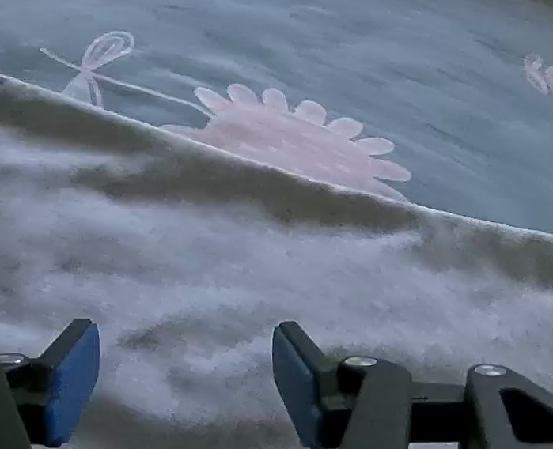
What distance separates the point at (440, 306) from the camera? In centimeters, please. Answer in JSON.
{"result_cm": 25.5}

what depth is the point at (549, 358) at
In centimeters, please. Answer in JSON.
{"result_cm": 24.1}

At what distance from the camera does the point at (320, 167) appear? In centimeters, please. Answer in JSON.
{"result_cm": 32.7}

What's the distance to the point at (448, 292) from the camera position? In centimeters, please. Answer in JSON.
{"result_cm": 26.2}

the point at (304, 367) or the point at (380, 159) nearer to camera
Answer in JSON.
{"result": "point at (304, 367)"}

